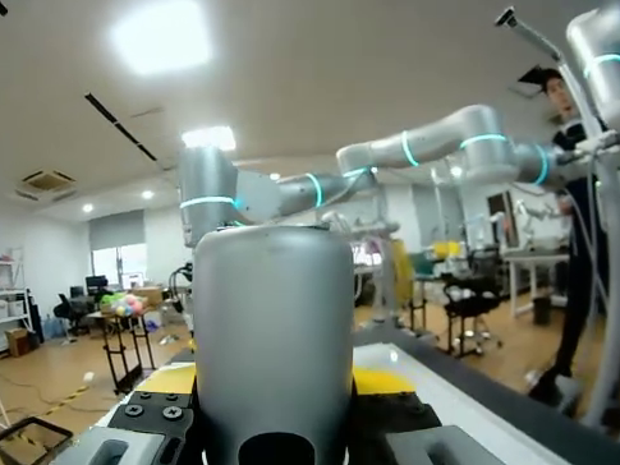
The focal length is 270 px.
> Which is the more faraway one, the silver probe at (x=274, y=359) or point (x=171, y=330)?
Point (x=171, y=330).
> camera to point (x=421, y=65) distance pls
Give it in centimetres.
About 209.6 cm.
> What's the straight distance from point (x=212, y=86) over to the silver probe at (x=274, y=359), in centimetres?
About 260.5 cm.
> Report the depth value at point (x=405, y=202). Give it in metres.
About 5.157 m.
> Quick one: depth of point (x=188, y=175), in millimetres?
About 435 mm.
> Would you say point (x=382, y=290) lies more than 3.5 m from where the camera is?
No.
